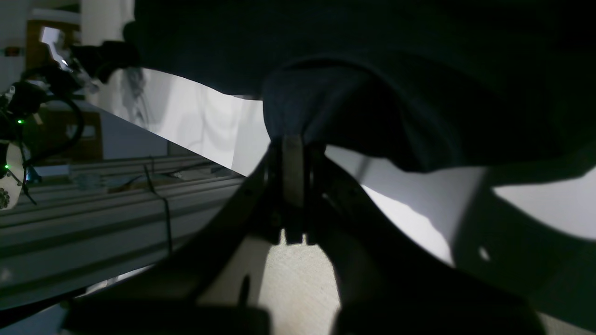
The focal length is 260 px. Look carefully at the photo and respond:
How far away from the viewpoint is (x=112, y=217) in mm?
256

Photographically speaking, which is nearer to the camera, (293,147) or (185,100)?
(293,147)

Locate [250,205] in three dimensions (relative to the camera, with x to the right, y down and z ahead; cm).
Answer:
(-1.4, 1.1, 7.5)

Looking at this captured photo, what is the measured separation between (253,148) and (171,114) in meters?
0.227

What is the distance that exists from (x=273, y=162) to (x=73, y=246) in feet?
0.845

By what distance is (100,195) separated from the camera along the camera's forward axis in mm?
285

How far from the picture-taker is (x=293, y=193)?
0.311 feet

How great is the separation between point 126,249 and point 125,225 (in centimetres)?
2.5

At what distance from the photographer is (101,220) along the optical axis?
0.821ft

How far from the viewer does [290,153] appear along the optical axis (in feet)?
0.324

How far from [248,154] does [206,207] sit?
88 millimetres

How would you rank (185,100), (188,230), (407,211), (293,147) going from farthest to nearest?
(185,100) > (188,230) > (407,211) > (293,147)

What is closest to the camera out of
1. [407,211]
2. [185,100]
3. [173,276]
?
[173,276]

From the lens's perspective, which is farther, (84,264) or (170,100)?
(170,100)

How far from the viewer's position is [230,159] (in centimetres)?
37.6

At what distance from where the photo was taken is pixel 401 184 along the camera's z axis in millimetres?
221

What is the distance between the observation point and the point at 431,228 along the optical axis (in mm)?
212

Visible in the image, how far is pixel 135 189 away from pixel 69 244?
8.7 centimetres

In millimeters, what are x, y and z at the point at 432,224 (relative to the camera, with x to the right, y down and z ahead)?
(111, 47, 211)

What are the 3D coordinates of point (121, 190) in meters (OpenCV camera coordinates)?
(-0.210, 0.027, 0.301)

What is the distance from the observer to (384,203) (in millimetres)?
228

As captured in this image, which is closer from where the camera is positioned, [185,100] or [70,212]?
[70,212]

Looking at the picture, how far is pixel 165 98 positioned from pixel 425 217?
1.571 ft
